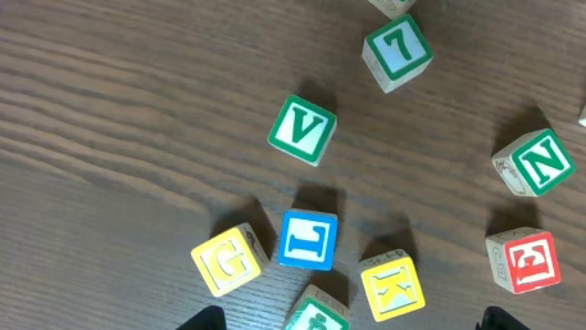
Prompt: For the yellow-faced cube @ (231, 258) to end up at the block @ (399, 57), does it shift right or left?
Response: right

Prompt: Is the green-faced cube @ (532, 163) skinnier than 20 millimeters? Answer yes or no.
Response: no

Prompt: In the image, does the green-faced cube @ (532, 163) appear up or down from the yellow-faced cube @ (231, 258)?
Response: up

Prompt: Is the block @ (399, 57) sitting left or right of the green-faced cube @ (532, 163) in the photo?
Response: left

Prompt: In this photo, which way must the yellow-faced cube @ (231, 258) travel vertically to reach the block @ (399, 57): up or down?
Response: up

